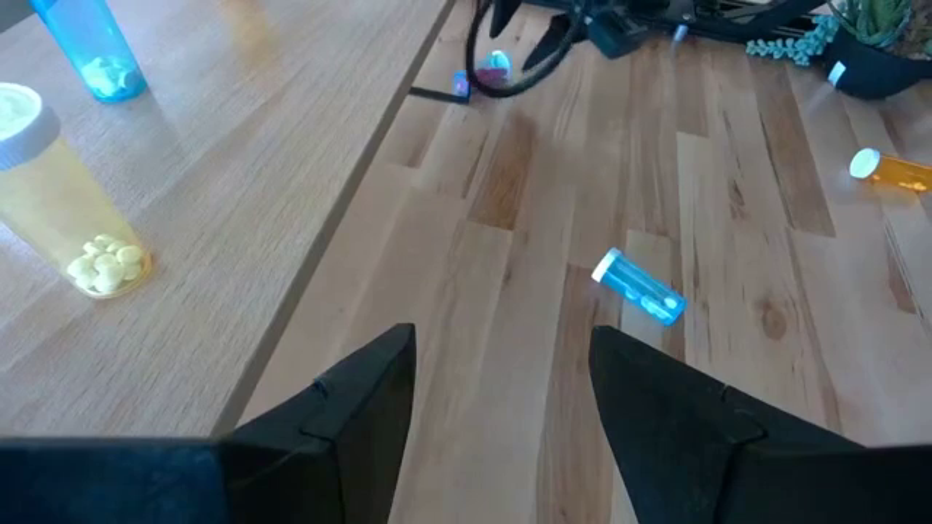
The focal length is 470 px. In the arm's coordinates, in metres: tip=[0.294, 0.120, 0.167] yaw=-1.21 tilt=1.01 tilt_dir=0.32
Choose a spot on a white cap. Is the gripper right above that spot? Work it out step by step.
White cap: at (31, 125)
Where the gripper would land: (469, 507)
Error right in the picture ≈ -0.112 m
Error up in the picture ≈ 0.038 m
Picture right, in the arm's axes = (cos(yaw), sin(yaw)) = (cos(-1.21), sin(-1.21)) = (0.353, -0.936)
Picture up, in the arm's axes = (-sin(yaw), cos(yaw)) = (0.936, 0.353)
Move = error right × picture right + error up × picture up = -0.112 × (0.353, -0.936) + 0.038 × (0.936, 0.353) = (-0.004, 0.118) m
Goal = tip + move = (0.294, 0.120) + (-0.004, 0.118) = (0.290, 0.238) m
Distance to move = √((-0.004)² + 0.118²) = 0.118 m
Lined up (within 0.02 m)? 0.118 ≥ 0.02, so no
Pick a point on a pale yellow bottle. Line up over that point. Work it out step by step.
Pale yellow bottle: at (60, 211)
Where the gripper would land: (469, 507)
Error right in the picture ≈ -0.118 m
Error up in the picture ≈ 0.034 m
Picture right, in the arm's axes = (cos(yaw), sin(yaw)) = (cos(-1.21), sin(-1.21)) = (0.353, -0.936)
Picture up, in the arm's axes = (-sin(yaw), cos(yaw)) = (0.936, 0.353)
Move = error right × picture right + error up × picture up = -0.118 × (0.353, -0.936) + 0.034 × (0.936, 0.353) = (-0.010, 0.122) m
Goal = tip + move = (0.294, 0.120) + (-0.010, 0.122) = (0.284, 0.242) m
Distance to move = √((-0.010)² + 0.122²) = 0.122 m
Lined up before moving (within 0.02 m)? 0.122 ≥ 0.02, so no
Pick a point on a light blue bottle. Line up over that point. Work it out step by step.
Light blue bottle: at (616, 274)
Where the gripper would land: (469, 507)
Error right in the picture ≈ 0.103 m
Error up in the picture ≈ 0.146 m
Picture right, in the arm's axes = (cos(yaw), sin(yaw)) = (cos(-1.21), sin(-1.21)) = (0.353, -0.936)
Picture up, in the arm's axes = (-sin(yaw), cos(yaw)) = (0.936, 0.353)
Move = error right × picture right + error up × picture up = 0.103 × (0.353, -0.936) + 0.146 × (0.936, 0.353) = (0.173, -0.045) m
Goal = tip + move = (0.294, 0.120) + (0.173, -0.045) = (0.467, 0.075) m
Distance to move = √(0.173² + (-0.045)²) = 0.179 m
Lined up before moving (within 0.02 m)? 0.179 ≥ 0.02, so no
